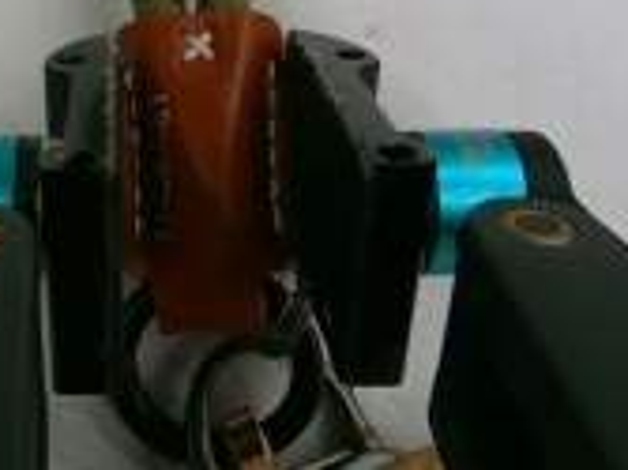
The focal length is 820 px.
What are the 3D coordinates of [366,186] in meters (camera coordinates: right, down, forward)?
(0.005, -0.005, 0.081)

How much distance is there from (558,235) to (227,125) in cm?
3.6

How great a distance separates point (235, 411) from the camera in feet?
0.352

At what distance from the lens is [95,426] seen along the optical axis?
0.338ft

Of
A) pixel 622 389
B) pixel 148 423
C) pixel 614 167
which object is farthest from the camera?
pixel 614 167

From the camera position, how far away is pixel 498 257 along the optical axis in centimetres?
7.6

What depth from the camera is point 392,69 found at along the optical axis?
12.1 cm

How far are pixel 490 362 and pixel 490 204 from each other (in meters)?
0.015

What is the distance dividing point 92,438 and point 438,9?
78 mm

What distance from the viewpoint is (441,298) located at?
106 mm

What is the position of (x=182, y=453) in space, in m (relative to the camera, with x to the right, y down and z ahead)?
(-0.017, 0.027, 0.105)

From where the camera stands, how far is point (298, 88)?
96 mm

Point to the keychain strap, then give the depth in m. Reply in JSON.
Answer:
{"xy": [197, 167], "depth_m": 0.093}

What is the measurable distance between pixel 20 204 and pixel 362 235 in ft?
0.114

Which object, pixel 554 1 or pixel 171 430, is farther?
pixel 554 1

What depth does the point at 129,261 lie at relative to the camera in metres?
0.094

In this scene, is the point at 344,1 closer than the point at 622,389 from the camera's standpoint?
No

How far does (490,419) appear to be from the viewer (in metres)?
0.078
